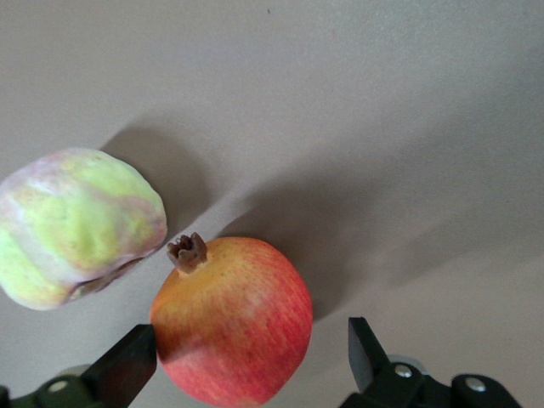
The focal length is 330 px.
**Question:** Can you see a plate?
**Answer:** No

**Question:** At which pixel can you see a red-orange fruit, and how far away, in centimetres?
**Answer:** x=231, y=320, 13 cm

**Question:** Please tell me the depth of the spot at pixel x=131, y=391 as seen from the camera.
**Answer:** Around 12 cm

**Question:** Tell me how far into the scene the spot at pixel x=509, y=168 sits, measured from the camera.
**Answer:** Around 16 cm

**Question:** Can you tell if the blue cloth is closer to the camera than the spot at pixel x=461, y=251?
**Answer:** This photo doesn't show any blue cloth.

